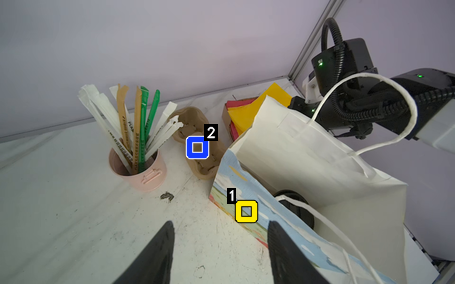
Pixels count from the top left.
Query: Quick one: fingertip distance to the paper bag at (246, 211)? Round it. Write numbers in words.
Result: Twenty centimetres
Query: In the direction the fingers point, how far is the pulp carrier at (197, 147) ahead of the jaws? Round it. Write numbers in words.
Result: Thirty-one centimetres
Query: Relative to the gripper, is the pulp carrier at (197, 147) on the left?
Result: Yes
